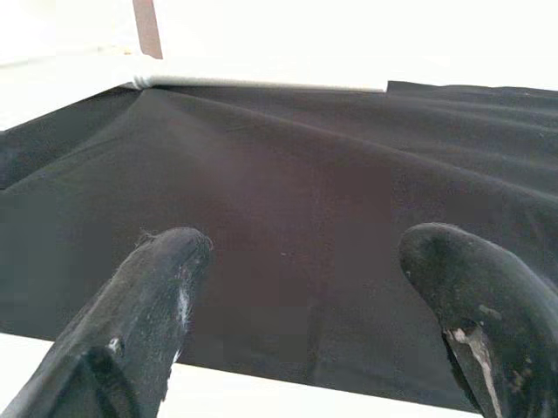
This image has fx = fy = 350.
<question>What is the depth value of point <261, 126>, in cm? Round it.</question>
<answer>The camera is 38 centimetres from point <261, 126>.</answer>
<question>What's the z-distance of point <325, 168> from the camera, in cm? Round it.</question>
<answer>Roughly 30 centimetres from the viewpoint.</answer>
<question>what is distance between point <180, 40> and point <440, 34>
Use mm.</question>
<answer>Just about 454 millimetres.</answer>
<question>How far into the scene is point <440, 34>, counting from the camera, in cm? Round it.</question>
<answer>59 centimetres.</answer>
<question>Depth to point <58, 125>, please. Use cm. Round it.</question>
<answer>The camera is 37 centimetres from point <58, 125>.</answer>
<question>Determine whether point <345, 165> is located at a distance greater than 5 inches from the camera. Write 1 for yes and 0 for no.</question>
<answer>1</answer>
